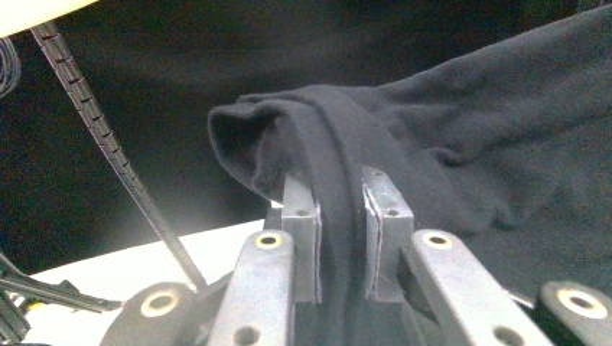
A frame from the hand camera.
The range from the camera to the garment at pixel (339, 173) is 9.4 cm.
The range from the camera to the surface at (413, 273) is 7.0 cm.
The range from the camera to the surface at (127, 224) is 115.9 cm.
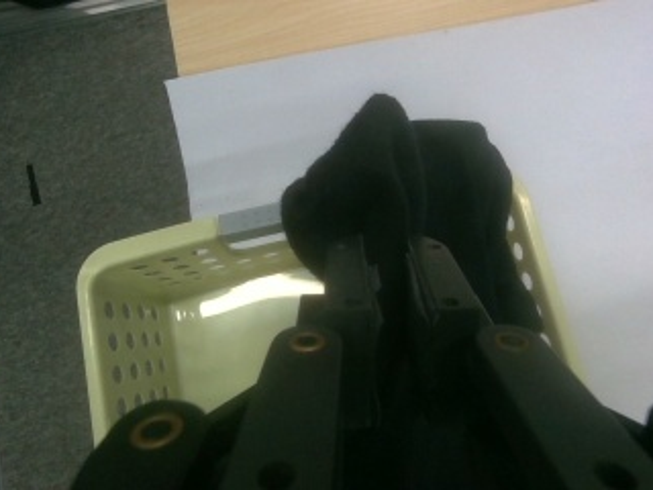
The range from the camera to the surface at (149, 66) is 110.6 cm.
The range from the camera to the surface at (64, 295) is 101.6 cm.
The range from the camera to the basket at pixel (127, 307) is 23.1 cm.
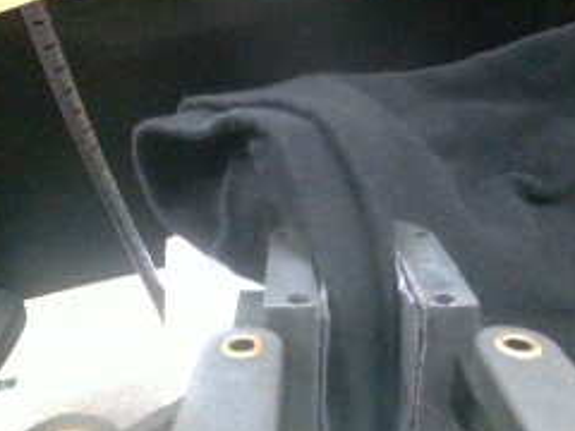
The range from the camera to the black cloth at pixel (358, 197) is 10.1 cm.
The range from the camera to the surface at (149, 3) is 105.6 cm.
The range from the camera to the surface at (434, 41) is 125.3 cm.
